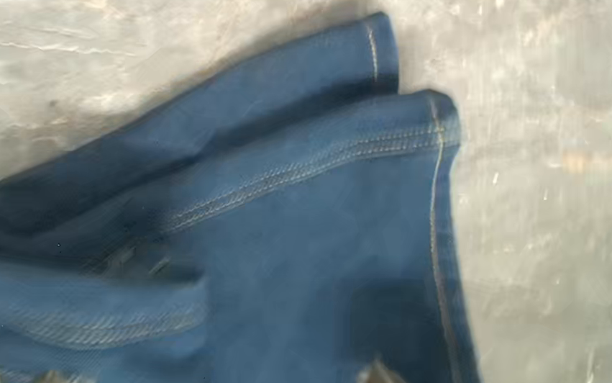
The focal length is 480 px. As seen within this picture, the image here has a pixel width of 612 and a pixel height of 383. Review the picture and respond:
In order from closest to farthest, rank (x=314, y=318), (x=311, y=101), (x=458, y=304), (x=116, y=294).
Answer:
(x=116, y=294), (x=311, y=101), (x=314, y=318), (x=458, y=304)

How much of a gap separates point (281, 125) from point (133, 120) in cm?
7.8

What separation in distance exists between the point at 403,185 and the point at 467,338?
0.10m

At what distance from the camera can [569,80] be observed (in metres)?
0.35

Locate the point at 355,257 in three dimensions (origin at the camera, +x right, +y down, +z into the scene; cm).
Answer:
(2.6, 3.4, 30.6)

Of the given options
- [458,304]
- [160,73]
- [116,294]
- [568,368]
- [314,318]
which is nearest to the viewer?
[116,294]

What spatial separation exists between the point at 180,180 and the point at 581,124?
279 mm

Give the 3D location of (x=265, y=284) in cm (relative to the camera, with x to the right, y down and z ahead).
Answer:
(-2.5, 4.7, 28.0)

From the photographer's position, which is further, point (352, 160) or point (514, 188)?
point (514, 188)

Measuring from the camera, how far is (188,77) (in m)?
0.23

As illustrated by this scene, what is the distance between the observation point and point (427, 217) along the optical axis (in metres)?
0.32

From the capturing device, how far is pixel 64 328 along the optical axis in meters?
0.20

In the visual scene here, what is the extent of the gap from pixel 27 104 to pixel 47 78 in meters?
0.01

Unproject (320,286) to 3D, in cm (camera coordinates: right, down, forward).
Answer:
(0.5, 5.0, 30.0)

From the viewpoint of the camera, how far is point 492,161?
1.114 ft

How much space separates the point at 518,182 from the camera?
35.4cm

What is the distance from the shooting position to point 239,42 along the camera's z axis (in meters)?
0.24

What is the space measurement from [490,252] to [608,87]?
0.13 m

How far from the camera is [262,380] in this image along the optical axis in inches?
11.74

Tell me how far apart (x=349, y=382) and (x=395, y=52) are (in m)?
0.19

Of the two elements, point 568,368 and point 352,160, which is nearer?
point 352,160

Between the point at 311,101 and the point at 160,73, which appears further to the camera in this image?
the point at 311,101

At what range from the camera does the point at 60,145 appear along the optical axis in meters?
0.22
